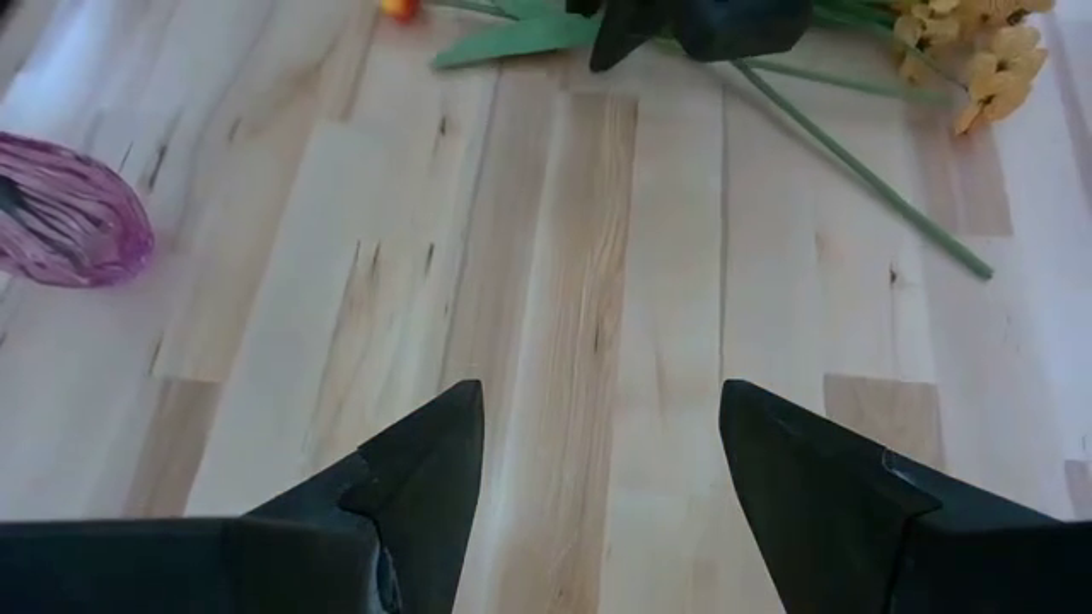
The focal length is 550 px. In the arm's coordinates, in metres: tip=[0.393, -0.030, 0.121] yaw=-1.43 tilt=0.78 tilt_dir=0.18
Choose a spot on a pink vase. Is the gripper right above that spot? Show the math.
Pink vase: at (77, 241)
Where the gripper would land: (591, 488)
Offset right in the picture ≈ -0.216 m
Offset up in the picture ≈ 0.096 m
Picture right, in the arm's axes = (cos(yaw), sin(yaw)) = (cos(-1.43), sin(-1.43)) = (0.140, -0.990)
Picture up, in the arm's axes = (-sin(yaw), cos(yaw)) = (0.990, 0.140)
Move = offset right · picture right + offset up · picture up = -0.216 · (0.140, -0.990) + 0.096 · (0.990, 0.140) = (0.065, 0.227) m
Goal = tip + move = (0.393, -0.030) + (0.065, 0.227) = (0.458, 0.197) m
Length of the move = √(0.065² + 0.227²) = 0.236 m
Lined up (within 0.02 m)? 0.236 ≥ 0.02, so no
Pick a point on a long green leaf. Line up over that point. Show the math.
Long green leaf: at (563, 31)
Where the gripper would land: (591, 488)
Offset right in the picture ≈ -0.008 m
Offset up in the picture ≈ 0.241 m
Picture right, in the arm's axes = (cos(yaw), sin(yaw)) = (cos(-1.43), sin(-1.43)) = (0.140, -0.990)
Picture up, in the arm's axes = (-sin(yaw), cos(yaw)) = (0.990, 0.140)
Move = offset right · picture right + offset up · picture up = -0.008 · (0.140, -0.990) + 0.241 · (0.990, 0.140) = (0.237, 0.042) m
Goal = tip + move = (0.393, -0.030) + (0.237, 0.042) = (0.630, 0.012) m
Length of the move = √(0.237² + 0.042²) = 0.241 m
Already lined up (within 0.02 m)? 0.241 ≥ 0.02, so no
